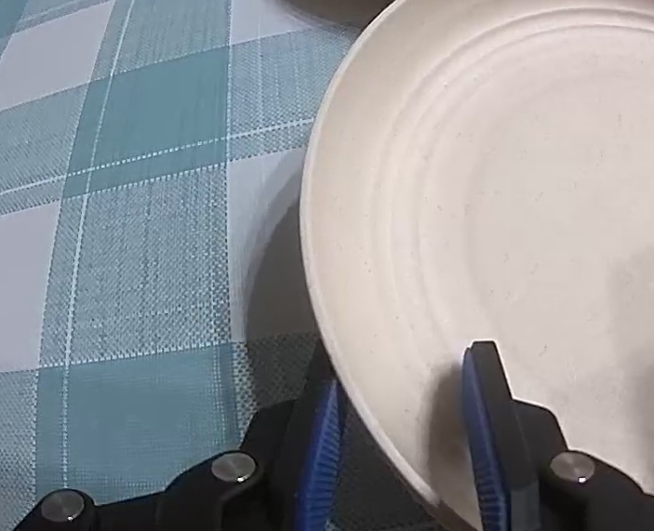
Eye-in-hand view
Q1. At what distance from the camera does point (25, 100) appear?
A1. 11.7 inches

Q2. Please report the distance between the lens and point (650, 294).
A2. 5.9 inches

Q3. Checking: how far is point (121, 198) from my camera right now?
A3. 9.6 inches

